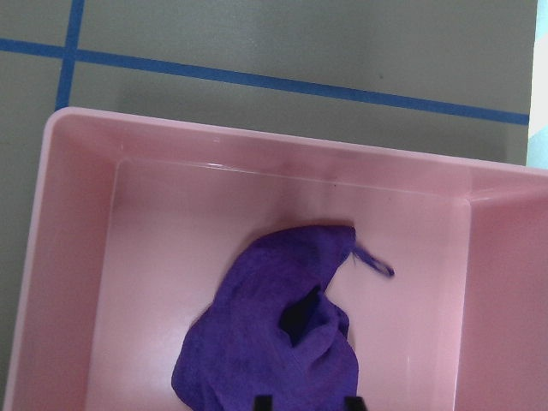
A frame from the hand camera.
Given 0.58 metres, is pixel (49, 59) nearer the camera than that? True or false?
=> True
How far does the camera sit from the pink tray at (77, 256)? A rough figure will do.
=> 0.27 metres
the camera and the purple cloth at (274, 335) less than 0.6 metres apart? True or false?
=> True
